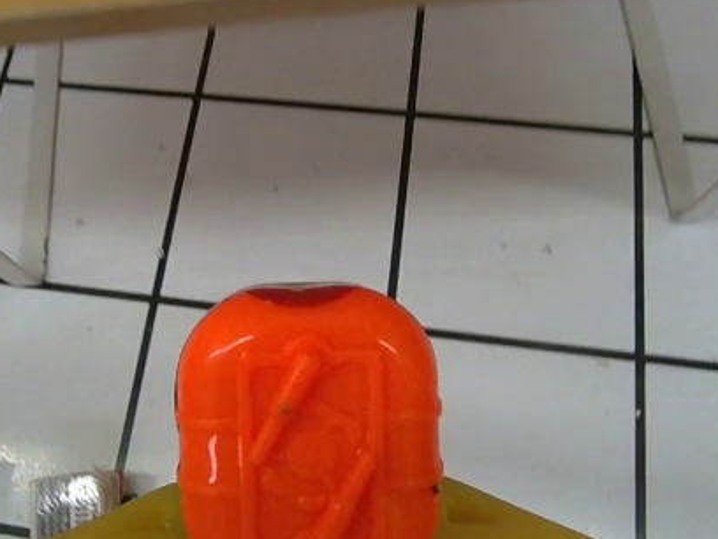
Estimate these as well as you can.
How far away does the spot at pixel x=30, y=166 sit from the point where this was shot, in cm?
31.0 centimeters.
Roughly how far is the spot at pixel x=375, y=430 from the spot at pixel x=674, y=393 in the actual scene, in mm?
252 millimeters.
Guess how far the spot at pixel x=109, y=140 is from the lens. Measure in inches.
12.4 inches.
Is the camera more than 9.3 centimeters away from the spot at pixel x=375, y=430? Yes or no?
No.
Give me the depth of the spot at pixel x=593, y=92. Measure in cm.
32.4 centimeters.
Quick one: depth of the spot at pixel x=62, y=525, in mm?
228 millimeters.
